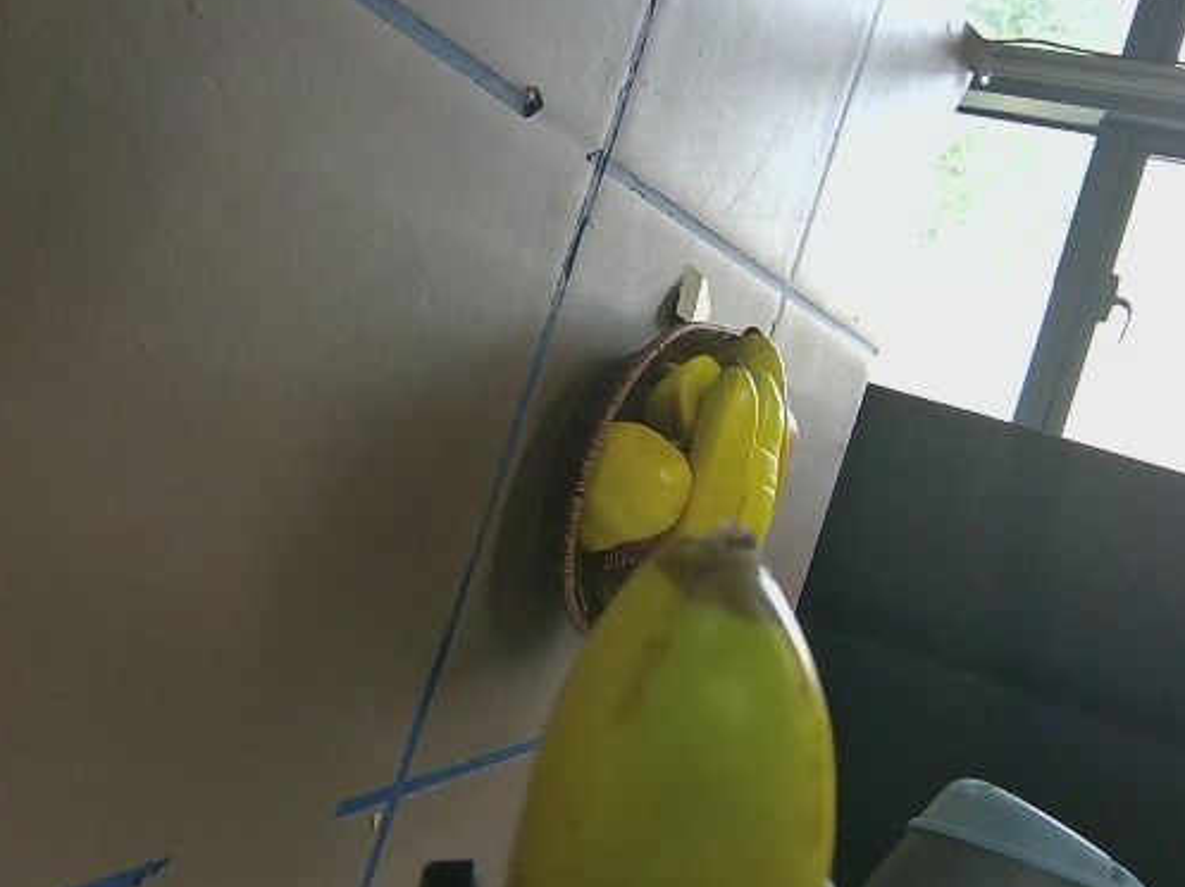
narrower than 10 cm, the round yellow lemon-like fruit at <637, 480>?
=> Yes
